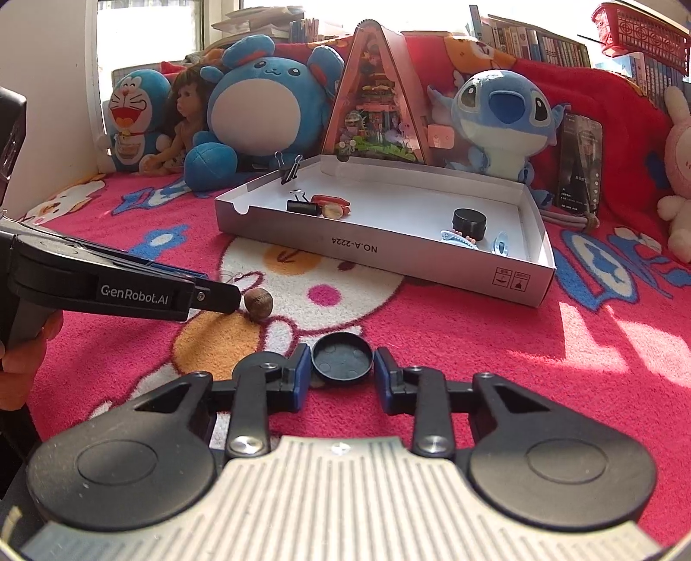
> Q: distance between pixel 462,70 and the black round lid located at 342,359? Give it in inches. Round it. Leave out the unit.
19
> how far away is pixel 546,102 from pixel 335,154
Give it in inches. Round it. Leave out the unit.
13
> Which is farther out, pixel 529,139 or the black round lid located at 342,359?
pixel 529,139
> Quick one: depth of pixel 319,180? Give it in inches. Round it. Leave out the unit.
17
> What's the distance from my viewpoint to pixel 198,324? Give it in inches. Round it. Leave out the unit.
8
